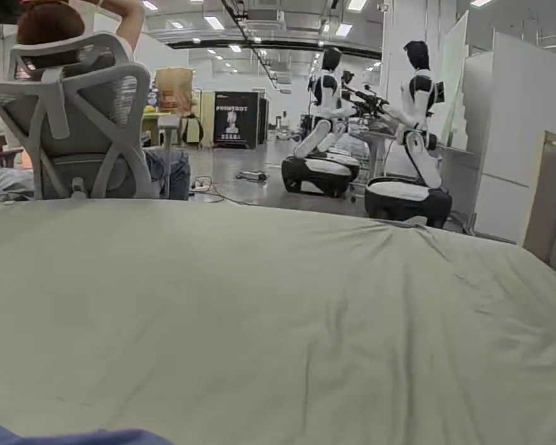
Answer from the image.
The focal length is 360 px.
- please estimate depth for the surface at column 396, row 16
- 513cm
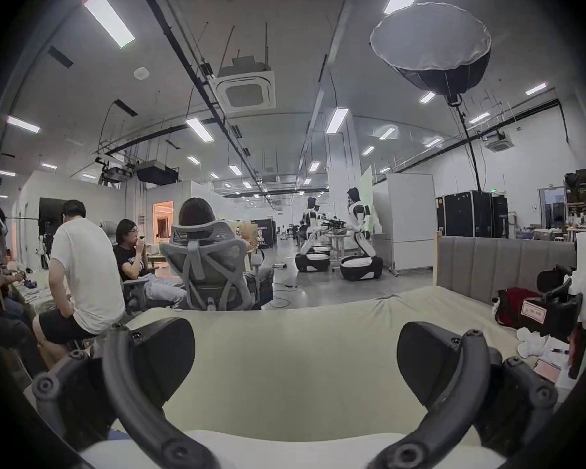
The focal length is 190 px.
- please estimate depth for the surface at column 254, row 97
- 260cm
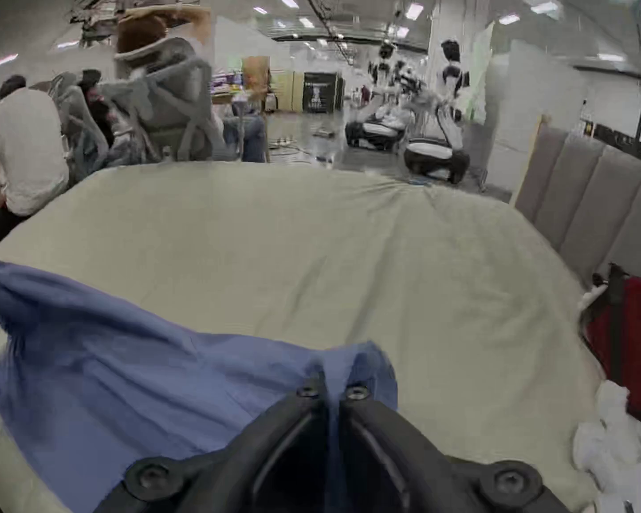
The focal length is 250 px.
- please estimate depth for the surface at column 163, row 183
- 74cm
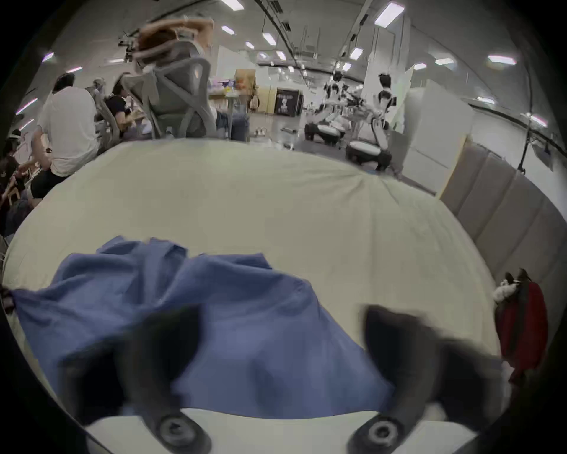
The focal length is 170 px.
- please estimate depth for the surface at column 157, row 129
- 67cm
